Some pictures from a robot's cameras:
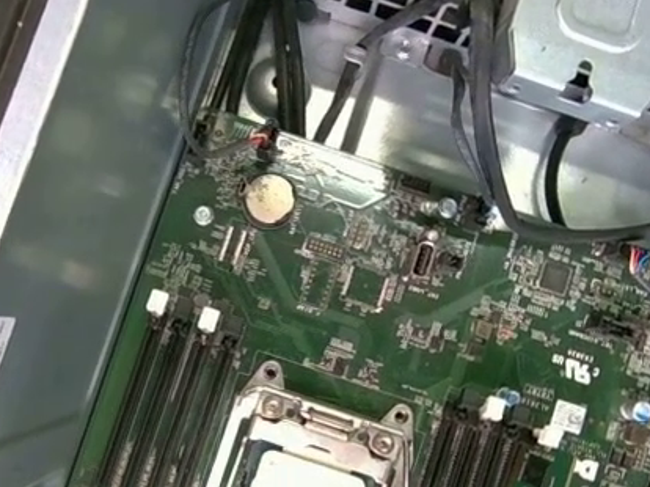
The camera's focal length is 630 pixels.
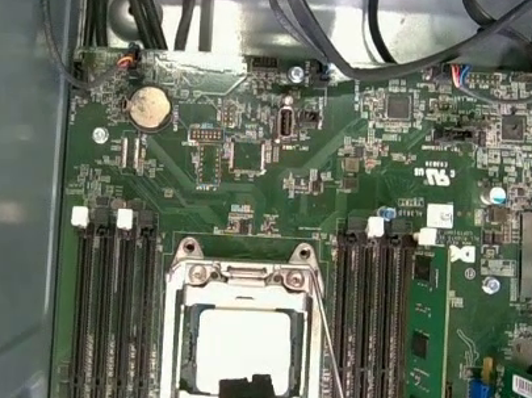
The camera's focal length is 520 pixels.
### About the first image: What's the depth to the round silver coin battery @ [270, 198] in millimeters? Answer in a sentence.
The round silver coin battery @ [270, 198] appears at a camera distance of 251mm.

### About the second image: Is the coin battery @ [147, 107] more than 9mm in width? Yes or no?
Yes.

